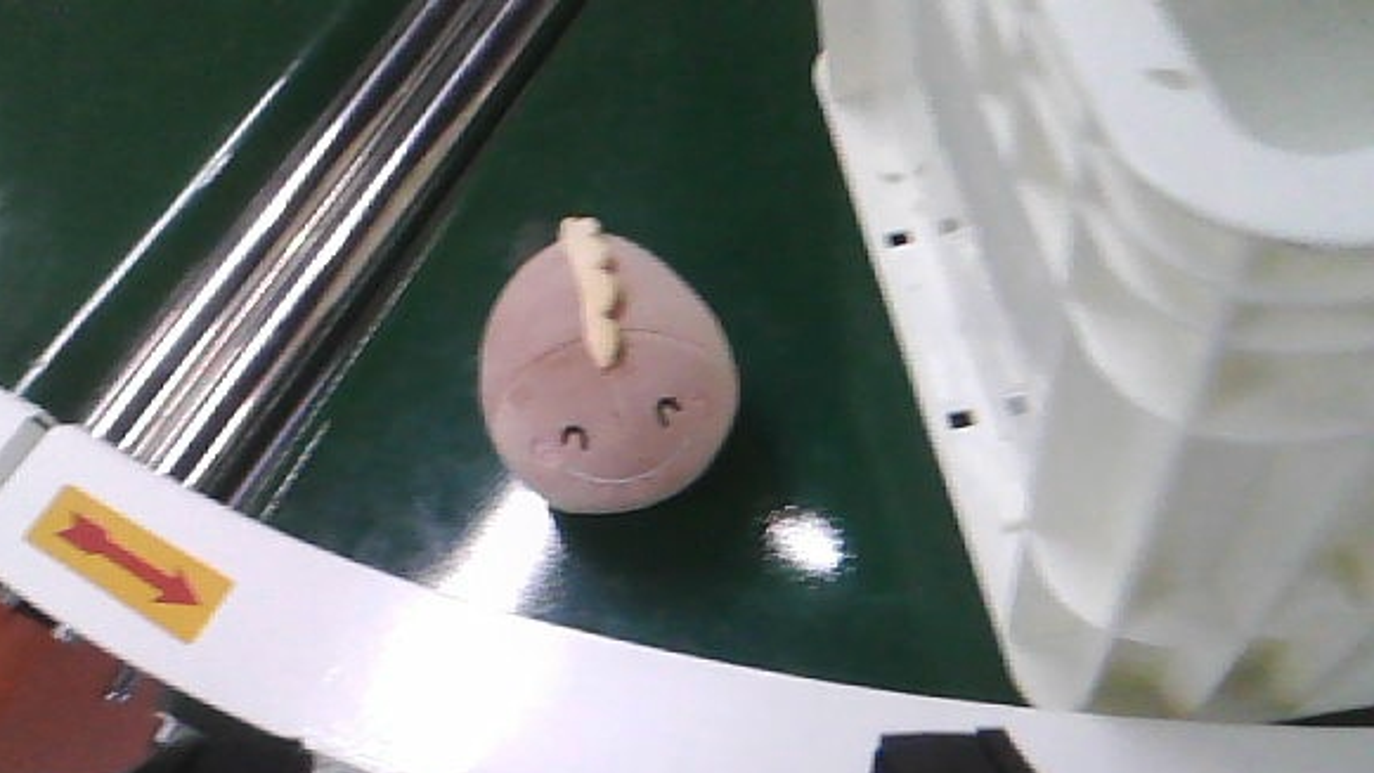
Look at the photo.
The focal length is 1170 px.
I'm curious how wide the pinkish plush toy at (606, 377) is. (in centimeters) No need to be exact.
About 8 centimeters, judging by the image.
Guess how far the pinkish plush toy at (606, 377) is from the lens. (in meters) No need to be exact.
Around 0.34 meters.
